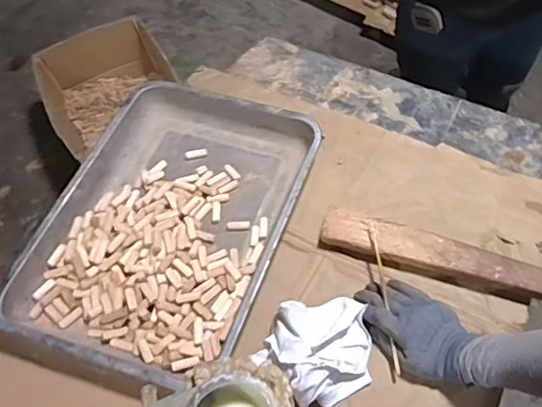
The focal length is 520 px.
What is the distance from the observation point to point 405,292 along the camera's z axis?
2.025 ft

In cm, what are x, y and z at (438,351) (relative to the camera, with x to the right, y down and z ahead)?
(18.6, 16.5, 55.5)

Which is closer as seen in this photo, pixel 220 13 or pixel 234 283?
pixel 234 283

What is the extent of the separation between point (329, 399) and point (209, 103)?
443 millimetres

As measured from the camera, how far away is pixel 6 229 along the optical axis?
5.560 ft

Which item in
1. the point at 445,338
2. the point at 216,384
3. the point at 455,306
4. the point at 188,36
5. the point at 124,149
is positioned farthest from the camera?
the point at 188,36

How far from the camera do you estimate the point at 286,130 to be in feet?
2.482

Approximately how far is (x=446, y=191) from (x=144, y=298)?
16.28 inches

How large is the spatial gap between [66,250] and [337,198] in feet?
1.161

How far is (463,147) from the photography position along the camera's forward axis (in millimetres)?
738

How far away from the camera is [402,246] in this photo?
25.08 inches

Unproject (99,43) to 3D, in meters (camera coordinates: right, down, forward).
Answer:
(-0.521, -0.496, 1.727)

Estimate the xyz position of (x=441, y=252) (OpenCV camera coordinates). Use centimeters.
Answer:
(21.2, 6.1, 62.2)

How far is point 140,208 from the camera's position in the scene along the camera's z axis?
28.83 inches

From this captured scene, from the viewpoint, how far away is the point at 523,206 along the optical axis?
665 millimetres

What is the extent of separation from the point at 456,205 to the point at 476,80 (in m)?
0.687

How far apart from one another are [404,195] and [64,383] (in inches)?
18.69

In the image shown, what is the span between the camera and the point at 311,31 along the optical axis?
1941 mm

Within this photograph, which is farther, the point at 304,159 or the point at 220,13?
the point at 220,13

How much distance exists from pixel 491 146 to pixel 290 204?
316mm

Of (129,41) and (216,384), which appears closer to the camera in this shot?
(216,384)

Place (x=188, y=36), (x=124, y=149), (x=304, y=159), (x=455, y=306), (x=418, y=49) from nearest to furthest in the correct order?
(x=455, y=306)
(x=304, y=159)
(x=124, y=149)
(x=418, y=49)
(x=188, y=36)

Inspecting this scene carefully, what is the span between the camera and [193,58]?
6.203ft
